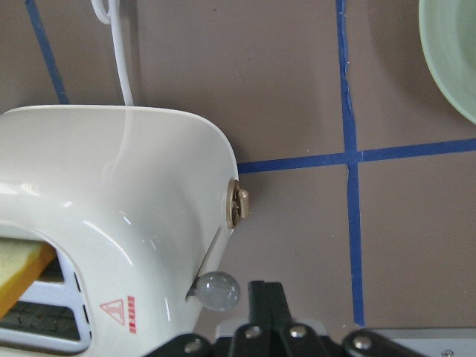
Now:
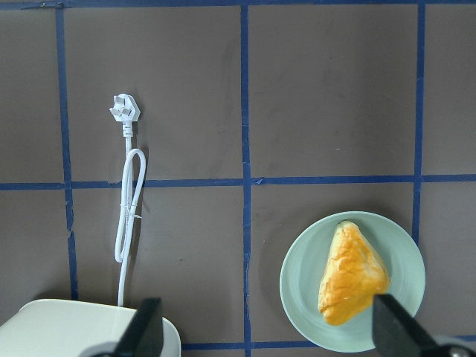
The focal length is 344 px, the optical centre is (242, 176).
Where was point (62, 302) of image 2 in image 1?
[41, 109]
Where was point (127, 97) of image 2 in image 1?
out of view
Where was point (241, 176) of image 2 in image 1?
out of view
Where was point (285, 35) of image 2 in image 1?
out of view
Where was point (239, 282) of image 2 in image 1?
[330, 38]
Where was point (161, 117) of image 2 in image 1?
out of view
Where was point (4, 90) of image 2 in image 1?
out of view
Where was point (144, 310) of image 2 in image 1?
on the gripper
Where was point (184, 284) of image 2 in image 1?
[228, 58]
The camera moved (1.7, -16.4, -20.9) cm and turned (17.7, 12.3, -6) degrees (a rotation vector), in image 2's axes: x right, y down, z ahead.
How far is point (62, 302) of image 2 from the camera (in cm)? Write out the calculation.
In image 1: (41, 109)
Lens distortion: small
Without the rotation = (41, 109) rotated by (-17.7, -12.3, 6) degrees = (-63, 186)
Parallax in x = -63 − 62 = -125 px
Pixels from centre = -63 − 242 = -305 px
Depth = (focal length × move right − pixels from centre × move ahead) ÷ parallax = (344 × 1.7 − (-305) × (-20.9)) ÷ (-125) = (584.8 − 6374.5) ÷ (-125) = -5789.7 ÷ (-125) = 46.3 cm
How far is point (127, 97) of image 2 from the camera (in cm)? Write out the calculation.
In image 1: out of view, so can't triangulate
Estimated depth ≈ 44.4 cm
